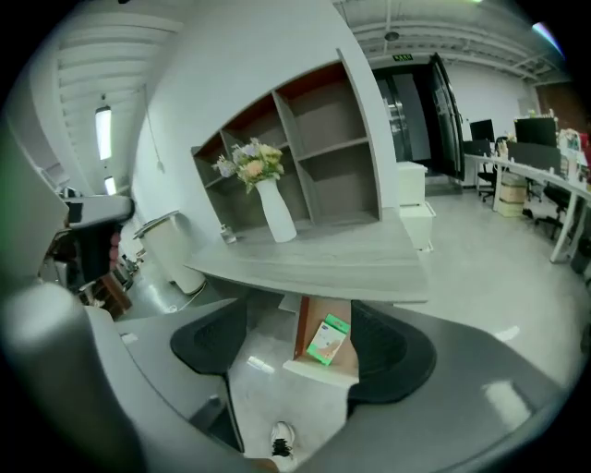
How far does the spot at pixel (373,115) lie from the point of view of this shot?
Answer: approx. 37.2 centimetres
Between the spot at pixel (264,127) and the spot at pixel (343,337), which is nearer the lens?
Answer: the spot at pixel (343,337)
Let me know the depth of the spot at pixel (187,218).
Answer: approx. 127.7 centimetres
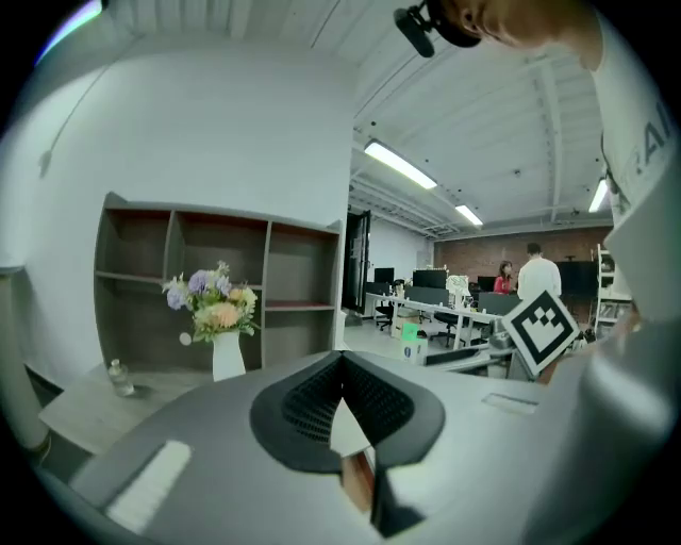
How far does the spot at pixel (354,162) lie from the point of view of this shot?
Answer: approx. 211.8 centimetres
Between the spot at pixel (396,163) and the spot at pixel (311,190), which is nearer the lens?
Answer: the spot at pixel (311,190)
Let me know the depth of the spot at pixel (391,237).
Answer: approx. 395.1 centimetres
